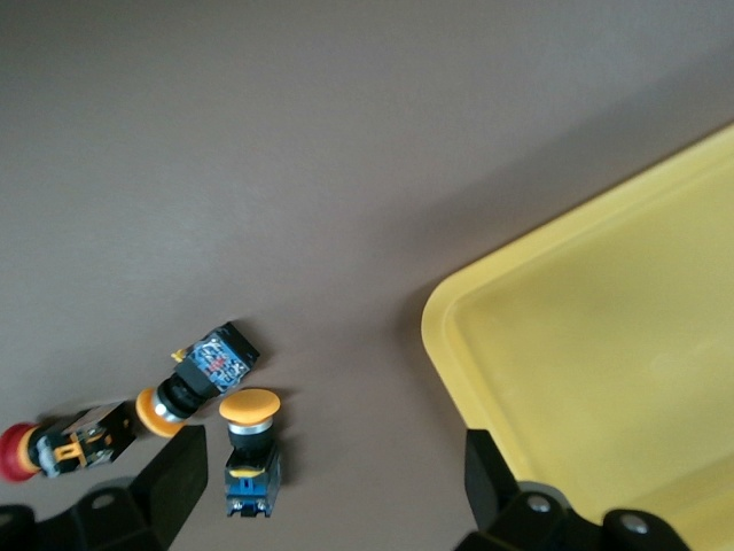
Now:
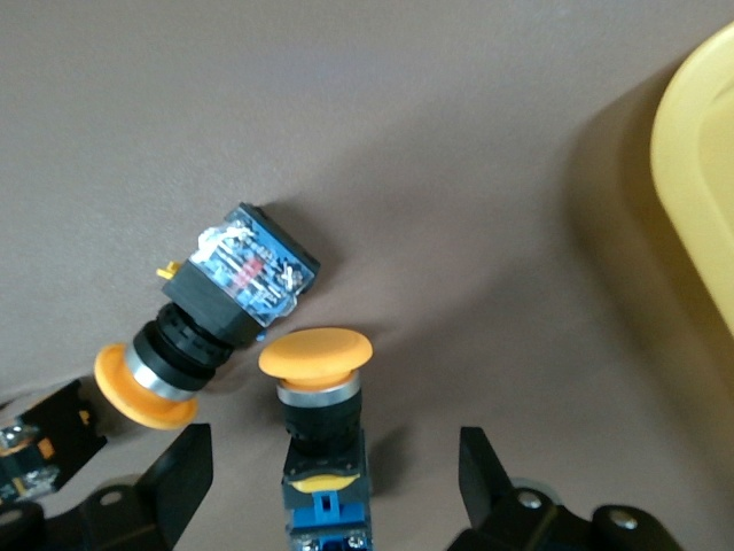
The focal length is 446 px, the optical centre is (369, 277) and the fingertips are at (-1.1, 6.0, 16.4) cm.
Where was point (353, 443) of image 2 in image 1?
[264, 454]
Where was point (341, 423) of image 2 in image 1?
[259, 443]
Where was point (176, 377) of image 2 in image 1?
[176, 411]
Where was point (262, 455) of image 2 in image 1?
[220, 453]
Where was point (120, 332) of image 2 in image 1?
[149, 378]
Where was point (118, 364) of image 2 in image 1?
[148, 401]
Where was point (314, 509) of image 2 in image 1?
[240, 485]
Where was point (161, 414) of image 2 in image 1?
[166, 429]
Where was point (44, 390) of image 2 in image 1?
[107, 406]
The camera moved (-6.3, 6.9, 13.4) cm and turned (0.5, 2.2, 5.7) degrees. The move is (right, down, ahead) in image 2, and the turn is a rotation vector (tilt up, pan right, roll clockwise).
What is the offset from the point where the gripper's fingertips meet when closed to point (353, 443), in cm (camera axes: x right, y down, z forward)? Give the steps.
Same point in image 1: (264, 454)
Lens distortion: small
With the camera's turn undone = (264, 454) rotated by (-0.5, -2.2, -5.7) degrees = (264, 471)
Disparity in x = 264 - 353 = -89 px
Pixels from centre = 264 - 369 = -105 px
Depth = (focal length × move right - pixels from centre × move ahead) / disparity = (446 × (-6.3) - (-105) × 13.4) / (-89) = (-2809.8 - (-1407)) / (-89) = -1402.8 / (-89) = 15.8 cm
Right of the camera = (x - centre x) × depth / focal length = (353 - 369) × 15.8 / 446 = -0.6 cm
Down from the camera = (y - centre y) × depth / focal length = (443 - 277) × 15.8 / 446 = 5.9 cm
From the fingertips = (right, down, depth) - fingertips = (-0.6, 5.9, 15.8) - (-1.1, 6.0, 16.4) = (0.5, -0.1, -0.6) cm
Is that point where the fingertips would close? yes
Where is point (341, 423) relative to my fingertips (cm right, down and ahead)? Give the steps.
Same point in image 1: (259, 443)
Lens distortion: small
With the camera's turn undone = (259, 443) rotated by (-0.5, -2.2, -5.7) degrees = (258, 460)
Disparity in x = 258 - 341 = -83 px
Pixels from centre = 258 - 369 = -111 px
Depth = (focal length × move right - pixels from centre × move ahead) / disparity = (446 × (-6.3) - (-111) × 13.4) / (-83) = (-2809.8 - (-1487.4)) / (-83) = -1322.4 / (-83) = 15.9 cm
Right of the camera = (x - centre x) × depth / focal length = (341 - 369) × 15.9 / 446 = -1.0 cm
Down from the camera = (y - centre y) × depth / focal length = (423 - 277) × 15.9 / 446 = 5.2 cm
From the fingertips = (right, down, depth) - fingertips = (-1.0, 5.2, 15.9) - (-1.1, 6.0, 16.4) = (0.1, -0.8, -0.5) cm
Is that point where the fingertips would close? yes
